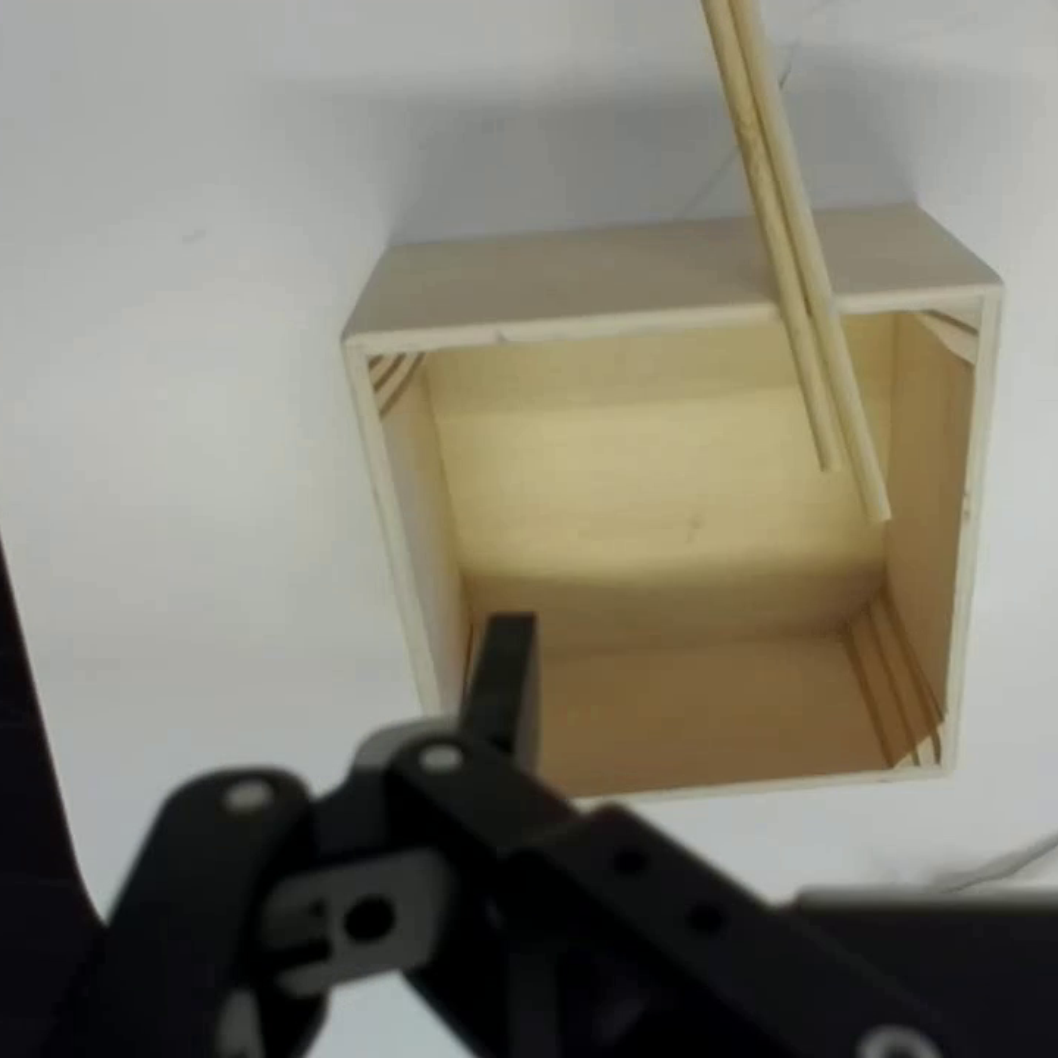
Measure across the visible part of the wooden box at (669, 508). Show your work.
Actual size ≈ 12.6 cm
Endpoints: (384, 531), (975, 484)
Size in pixels = √((975 − 384)² + (531 − 484)²) = 593 px
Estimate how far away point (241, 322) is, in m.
0.259
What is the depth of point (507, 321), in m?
0.204
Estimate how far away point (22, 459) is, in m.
0.271
